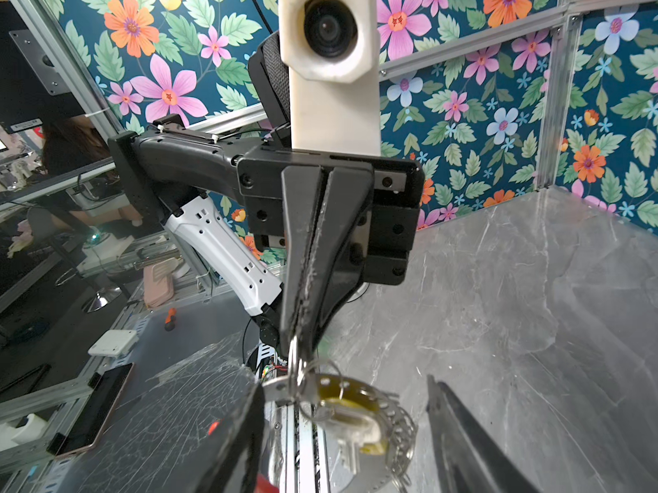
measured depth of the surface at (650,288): 444 mm
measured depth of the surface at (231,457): 66 mm
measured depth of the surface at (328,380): 101 mm
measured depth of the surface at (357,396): 101 mm
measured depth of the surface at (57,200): 761 mm
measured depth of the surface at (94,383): 654 mm
